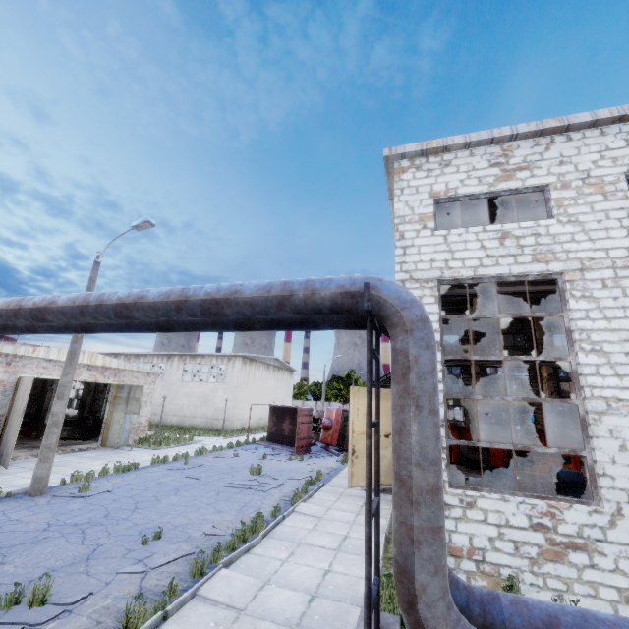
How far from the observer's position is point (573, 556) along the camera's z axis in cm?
626

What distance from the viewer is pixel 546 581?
6.27 metres

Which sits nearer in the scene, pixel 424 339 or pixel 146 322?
pixel 424 339

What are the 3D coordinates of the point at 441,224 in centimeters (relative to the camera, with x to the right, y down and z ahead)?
(559, -395, 1380)

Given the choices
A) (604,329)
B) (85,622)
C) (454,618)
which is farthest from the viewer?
(604,329)

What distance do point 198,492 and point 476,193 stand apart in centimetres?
1388

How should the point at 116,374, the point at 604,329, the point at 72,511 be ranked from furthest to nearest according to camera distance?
the point at 116,374 → the point at 72,511 → the point at 604,329

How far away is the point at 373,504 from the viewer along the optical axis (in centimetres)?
434

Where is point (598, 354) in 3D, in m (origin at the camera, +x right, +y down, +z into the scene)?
(6.35, 0.89, 7.04)

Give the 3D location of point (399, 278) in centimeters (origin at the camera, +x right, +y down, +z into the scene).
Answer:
(239, -101, 886)

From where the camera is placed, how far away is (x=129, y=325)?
22.6 feet

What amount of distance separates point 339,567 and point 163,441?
19686 millimetres

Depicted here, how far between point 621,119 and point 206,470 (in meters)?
19.9

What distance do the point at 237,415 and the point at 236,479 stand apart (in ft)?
63.7

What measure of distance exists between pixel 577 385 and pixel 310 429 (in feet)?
59.6

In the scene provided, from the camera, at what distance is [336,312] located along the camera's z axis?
4602 mm

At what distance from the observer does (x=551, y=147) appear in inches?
339

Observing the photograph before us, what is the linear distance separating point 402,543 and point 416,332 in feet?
7.77

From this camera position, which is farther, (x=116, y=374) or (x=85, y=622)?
(x=116, y=374)

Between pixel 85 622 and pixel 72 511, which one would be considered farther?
pixel 72 511

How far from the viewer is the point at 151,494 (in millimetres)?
11344

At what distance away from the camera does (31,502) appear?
9.91m

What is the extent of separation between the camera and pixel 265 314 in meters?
4.97
